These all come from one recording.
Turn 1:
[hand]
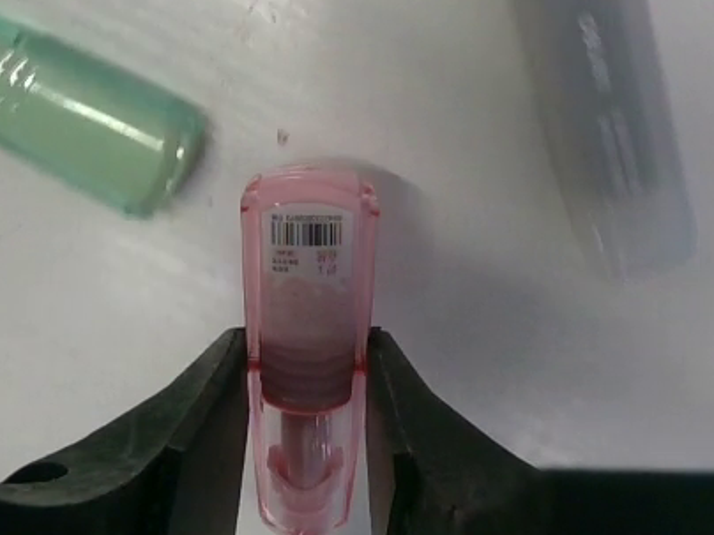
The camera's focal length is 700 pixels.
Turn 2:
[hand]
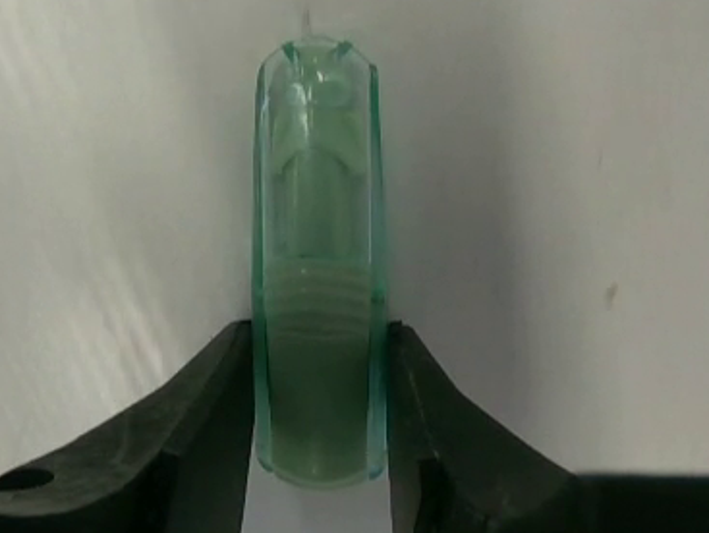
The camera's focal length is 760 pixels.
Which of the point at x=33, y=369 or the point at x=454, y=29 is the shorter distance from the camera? the point at x=454, y=29
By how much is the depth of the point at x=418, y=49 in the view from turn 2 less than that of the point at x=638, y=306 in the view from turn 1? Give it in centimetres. 3.5 centimetres
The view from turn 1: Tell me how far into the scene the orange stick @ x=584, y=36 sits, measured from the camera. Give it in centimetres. 13.1 centimetres
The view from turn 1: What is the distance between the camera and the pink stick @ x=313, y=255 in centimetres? 12.7 centimetres
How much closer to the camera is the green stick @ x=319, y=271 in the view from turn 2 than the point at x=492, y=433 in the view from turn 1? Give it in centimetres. 4.5 centimetres
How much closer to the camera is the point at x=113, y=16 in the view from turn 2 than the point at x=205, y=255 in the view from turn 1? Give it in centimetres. 3.7 centimetres
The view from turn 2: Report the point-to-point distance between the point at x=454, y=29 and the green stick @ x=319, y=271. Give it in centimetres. 4.7 centimetres
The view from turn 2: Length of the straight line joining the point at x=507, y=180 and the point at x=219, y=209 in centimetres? 5.3 centimetres
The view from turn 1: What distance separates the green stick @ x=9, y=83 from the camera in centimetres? 13.9 centimetres
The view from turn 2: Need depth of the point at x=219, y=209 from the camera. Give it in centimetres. 14.0 centimetres
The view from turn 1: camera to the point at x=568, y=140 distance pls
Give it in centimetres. 14.3 centimetres
